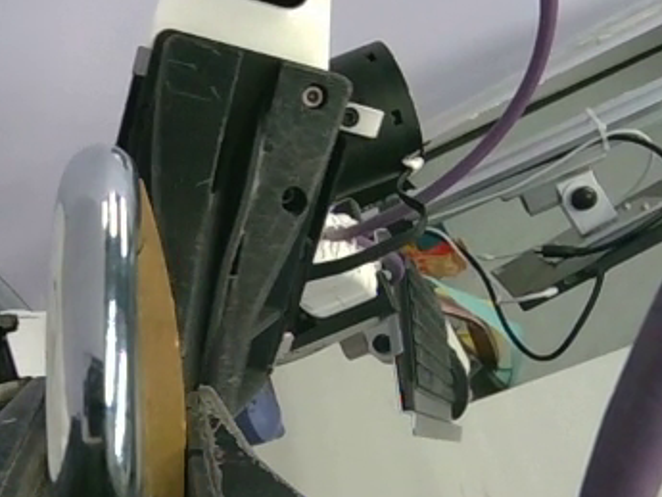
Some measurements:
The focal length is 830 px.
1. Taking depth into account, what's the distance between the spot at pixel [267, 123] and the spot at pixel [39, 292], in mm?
749mm
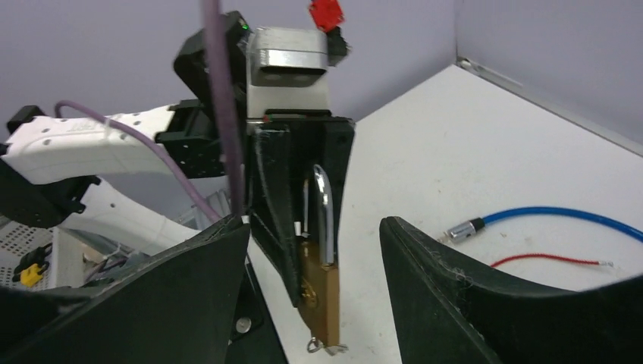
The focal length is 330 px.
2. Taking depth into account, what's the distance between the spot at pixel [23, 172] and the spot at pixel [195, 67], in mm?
255mm
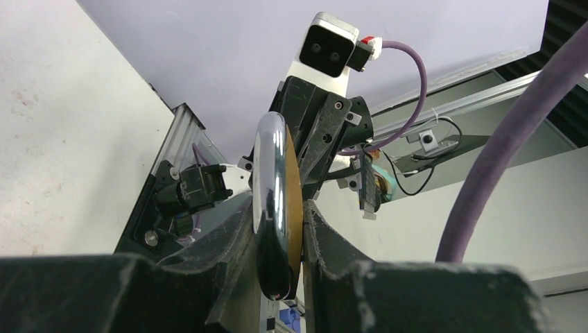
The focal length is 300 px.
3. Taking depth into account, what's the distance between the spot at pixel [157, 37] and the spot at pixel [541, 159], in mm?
2988mm
